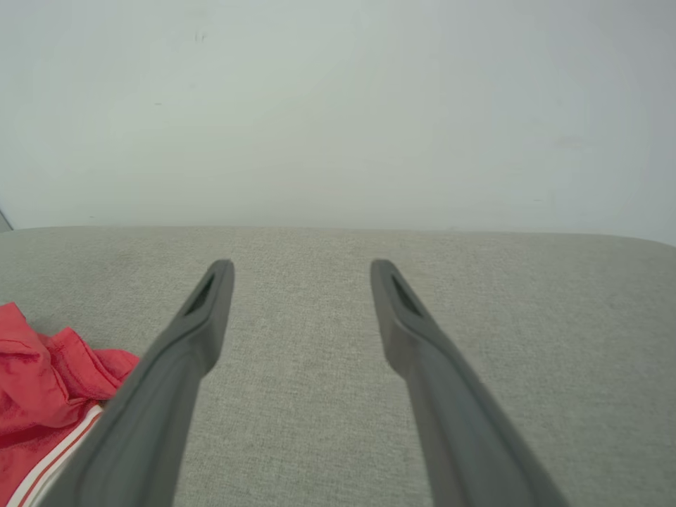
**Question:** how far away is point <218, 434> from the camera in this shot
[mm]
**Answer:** Looks like 235 millimeters.

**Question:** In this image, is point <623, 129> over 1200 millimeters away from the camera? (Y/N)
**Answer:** N.

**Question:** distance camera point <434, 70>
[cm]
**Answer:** Looks like 49.9 centimeters.

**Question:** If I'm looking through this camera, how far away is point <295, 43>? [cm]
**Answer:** I'd estimate 49.4 centimeters.

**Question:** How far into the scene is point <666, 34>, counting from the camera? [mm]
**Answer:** 451 millimeters, roughly.

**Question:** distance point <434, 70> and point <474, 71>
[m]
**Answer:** roughly 0.054 meters

